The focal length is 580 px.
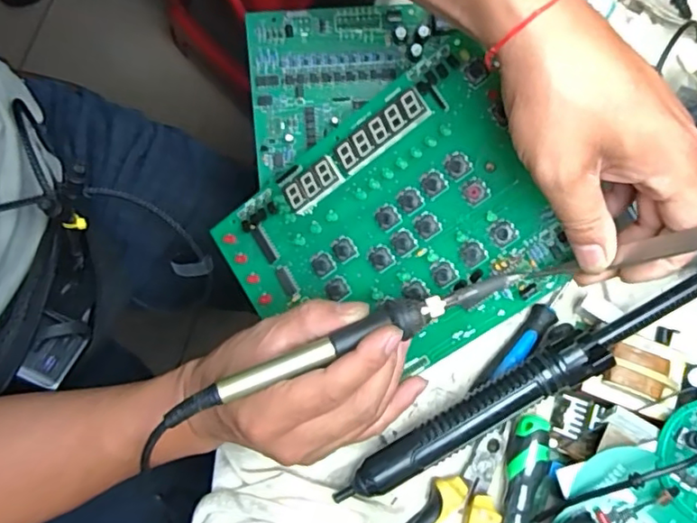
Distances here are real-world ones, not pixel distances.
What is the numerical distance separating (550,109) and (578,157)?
0.02 metres

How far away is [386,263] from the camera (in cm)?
36.9

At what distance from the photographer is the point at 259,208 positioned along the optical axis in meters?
0.40

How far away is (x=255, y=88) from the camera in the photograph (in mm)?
409

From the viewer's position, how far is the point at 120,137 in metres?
0.55

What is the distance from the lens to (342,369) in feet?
1.01

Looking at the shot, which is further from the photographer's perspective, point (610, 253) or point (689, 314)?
point (689, 314)

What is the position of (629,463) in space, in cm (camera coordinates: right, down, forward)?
(16.9, 12.1, 34.2)

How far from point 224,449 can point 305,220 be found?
16.2 cm

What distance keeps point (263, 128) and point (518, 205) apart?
18.4cm

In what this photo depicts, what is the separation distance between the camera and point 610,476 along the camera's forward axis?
34.2 centimetres

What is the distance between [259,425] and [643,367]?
23.9 cm

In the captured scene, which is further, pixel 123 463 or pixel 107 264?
pixel 107 264

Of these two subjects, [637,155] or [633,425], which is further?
[633,425]

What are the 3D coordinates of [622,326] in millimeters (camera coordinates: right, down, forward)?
(172, 41, 358)

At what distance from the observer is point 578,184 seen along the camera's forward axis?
0.26m

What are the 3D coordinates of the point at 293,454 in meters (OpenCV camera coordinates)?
(-0.030, 0.105, 0.322)

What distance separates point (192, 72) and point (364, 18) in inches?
32.85

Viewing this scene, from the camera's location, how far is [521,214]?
33.9 cm

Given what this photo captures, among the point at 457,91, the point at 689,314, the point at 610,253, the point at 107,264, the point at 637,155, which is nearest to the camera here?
the point at 637,155

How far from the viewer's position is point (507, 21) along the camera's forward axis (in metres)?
0.25

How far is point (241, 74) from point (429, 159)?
77.0cm

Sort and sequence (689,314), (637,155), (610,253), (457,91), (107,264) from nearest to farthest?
(637,155) → (610,253) → (457,91) → (689,314) → (107,264)
